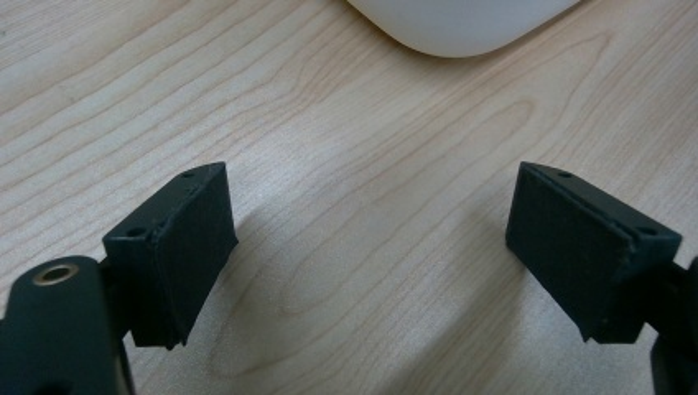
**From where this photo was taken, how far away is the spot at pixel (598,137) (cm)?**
Roughly 12.0 centimeters.

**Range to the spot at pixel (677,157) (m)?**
Roughly 0.117 meters.

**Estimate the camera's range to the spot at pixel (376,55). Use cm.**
Somewhere near 13.3 centimeters.

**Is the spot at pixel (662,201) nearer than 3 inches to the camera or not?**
no

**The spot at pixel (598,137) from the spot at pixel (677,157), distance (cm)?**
Estimated: 2.5 centimeters.

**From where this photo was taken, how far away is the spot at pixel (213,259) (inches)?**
Around 3.3 inches.

